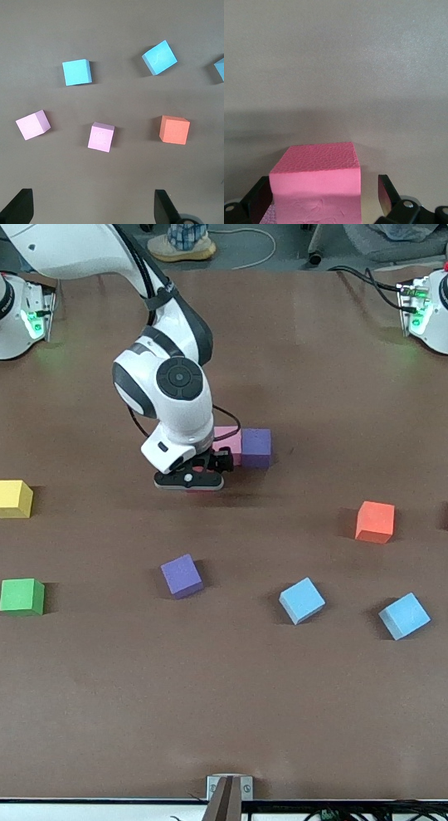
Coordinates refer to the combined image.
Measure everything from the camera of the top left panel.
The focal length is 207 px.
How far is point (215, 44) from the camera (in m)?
0.54
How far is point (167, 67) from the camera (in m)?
0.51
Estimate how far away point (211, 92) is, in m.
0.57
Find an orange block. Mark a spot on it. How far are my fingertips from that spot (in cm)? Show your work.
Where the fingertips would meet: at (93, 201), depth ≈ 16.4 cm
Orange block: at (175, 130), depth ≈ 53.5 cm
Forward = object depth − fingertip depth = 53.5 − 16.4 = 37.1 cm
Right of the fingertips ≈ 18.9 cm
Down from the fingertips ≈ -4.5 cm
Straight-line distance = √(forward² + right² + down²) = √(37.1² + 18.9² + (-4.5)²) = 41.9 cm
